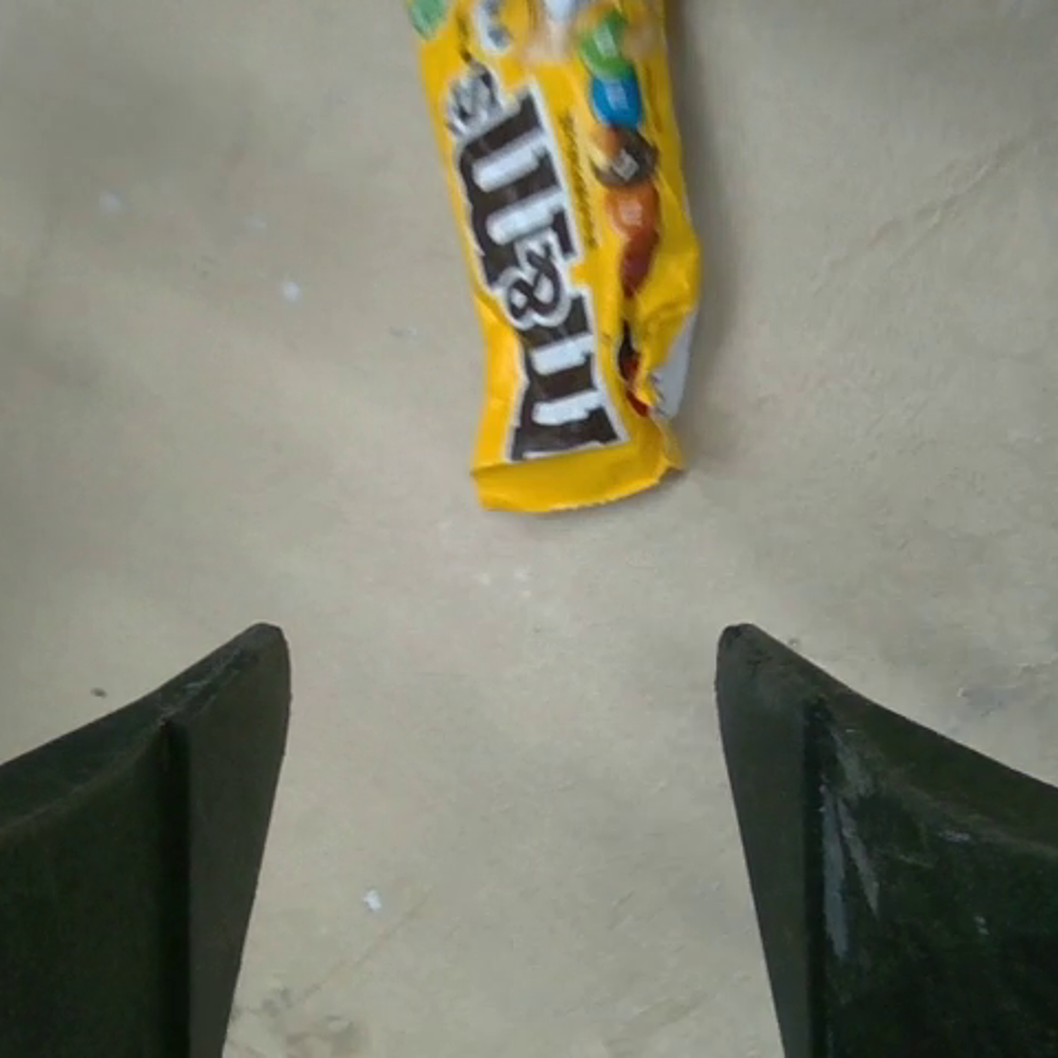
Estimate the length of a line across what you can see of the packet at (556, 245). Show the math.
Actual span: about 4.8 cm
Opposite edges: (468, 257), (693, 227)
Apparent span = sqrt((693 - 468)^2 + (257 - 227)^2) = 227 px
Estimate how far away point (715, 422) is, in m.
0.203
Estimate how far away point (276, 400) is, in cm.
25.6
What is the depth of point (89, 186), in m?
0.277
